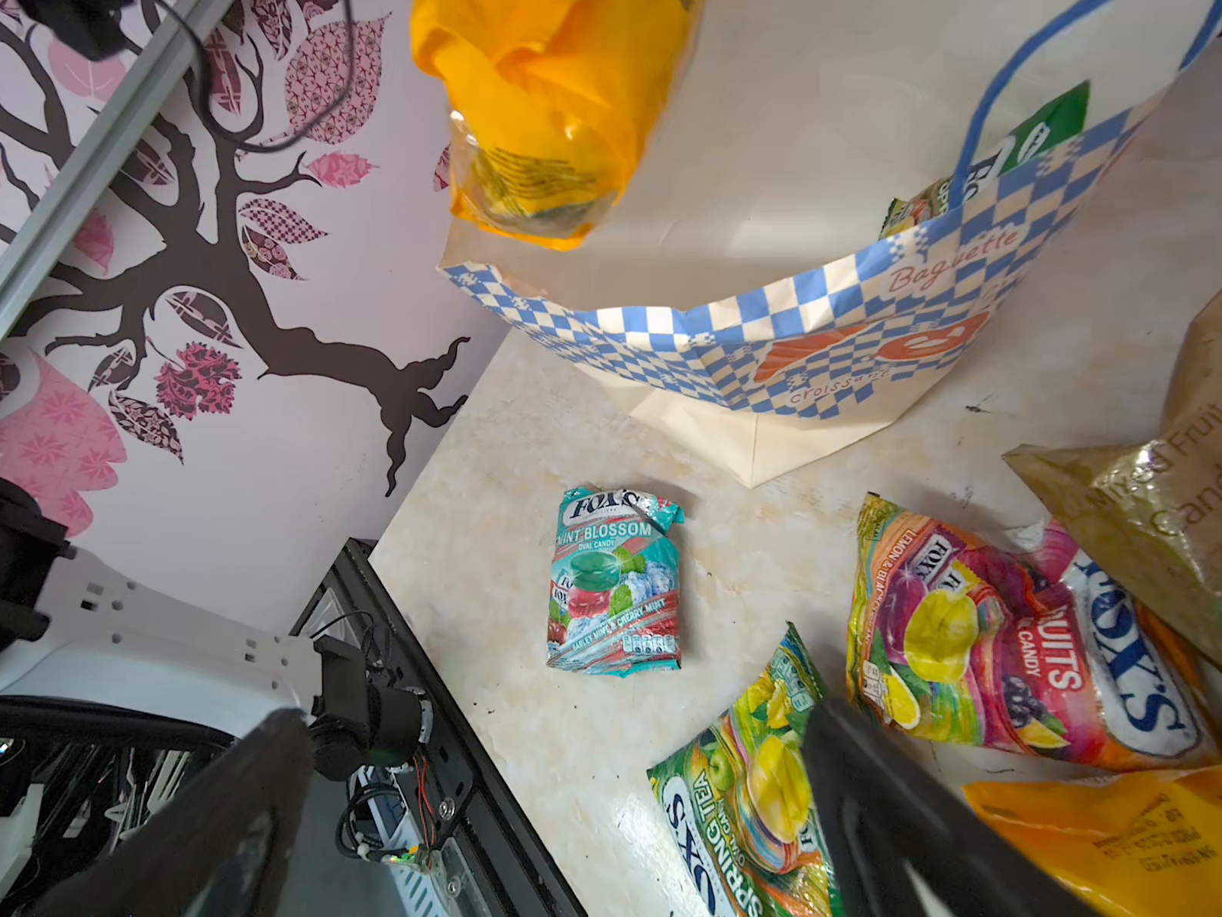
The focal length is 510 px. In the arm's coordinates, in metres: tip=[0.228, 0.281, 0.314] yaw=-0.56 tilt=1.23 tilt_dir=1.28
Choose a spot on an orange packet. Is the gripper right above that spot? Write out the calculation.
Orange packet: pixel (1129, 834)
Where the gripper would land: (874, 819)
Offset right in the picture: about 0.095 m
Offset up in the picture: about -0.010 m
Picture right, in the arm's axes = (cos(yaw), sin(yaw)) = (cos(-0.56), sin(-0.56)) = (0.847, -0.531)
Picture up, in the arm's axes = (-sin(yaw), cos(yaw)) = (0.531, 0.847)
Move = offset right * picture right + offset up * picture up = 0.095 * (0.847, -0.531) + (-0.010) * (0.531, 0.847) = (0.075, -0.059) m
Goal = tip + move = (0.228, 0.281) + (0.075, -0.059) = (0.303, 0.222) m
Distance to move = sqrt(0.075^2 + (-0.059)^2) = 0.095 m
Lined up (within 0.02 m)? 0.095 >= 0.02, so no
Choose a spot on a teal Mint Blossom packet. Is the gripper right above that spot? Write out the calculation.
Teal Mint Blossom packet: pixel (617, 583)
Where the gripper would land: (874, 819)
Offset right in the picture: about -0.125 m
Offset up in the picture: about 0.146 m
Picture right, in the arm's axes = (cos(yaw), sin(yaw)) = (cos(-0.56), sin(-0.56)) = (0.847, -0.531)
Picture up, in the arm's axes = (-sin(yaw), cos(yaw)) = (0.531, 0.847)
Move = offset right * picture right + offset up * picture up = -0.125 * (0.847, -0.531) + 0.146 * (0.531, 0.847) = (-0.028, 0.190) m
Goal = tip + move = (0.228, 0.281) + (-0.028, 0.190) = (0.200, 0.471) m
Distance to move = sqrt((-0.028)^2 + 0.190^2) = 0.192 m
Lined up (within 0.02 m)? 0.192 >= 0.02, so no
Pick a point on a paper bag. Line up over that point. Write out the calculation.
Paper bag: pixel (795, 333)
Where the gripper would land: (874, 819)
Offset right in the picture: about 0.060 m (measured in the arm's xy plane; from this camera angle, the point appears left of the landing spot)
Offset up in the picture: about 0.128 m
Picture right, in the arm's axes = (cos(yaw), sin(yaw)) = (cos(-0.56), sin(-0.56)) = (0.847, -0.531)
Picture up, in the arm's axes = (-sin(yaw), cos(yaw)) = (0.531, 0.847)
Move = offset right * picture right + offset up * picture up = 0.060 * (0.847, -0.531) + 0.128 * (0.531, 0.847) = (0.119, 0.077) m
Goal = tip + move = (0.228, 0.281) + (0.119, 0.077) = (0.347, 0.358) m
Distance to move = sqrt(0.119^2 + 0.077^2) = 0.142 m
Lined up before moving (within 0.02 m)? 0.142 >= 0.02, so no
